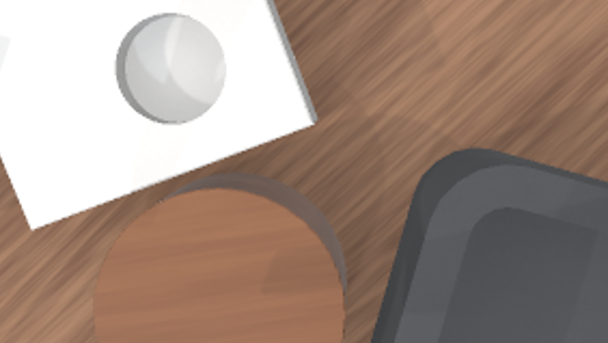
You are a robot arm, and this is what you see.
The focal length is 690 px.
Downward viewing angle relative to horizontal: 81 degrees
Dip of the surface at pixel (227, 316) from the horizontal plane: 0 degrees
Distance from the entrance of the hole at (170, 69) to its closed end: 0.7 cm
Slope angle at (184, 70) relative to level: 0 degrees
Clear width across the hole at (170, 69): 2.5 cm
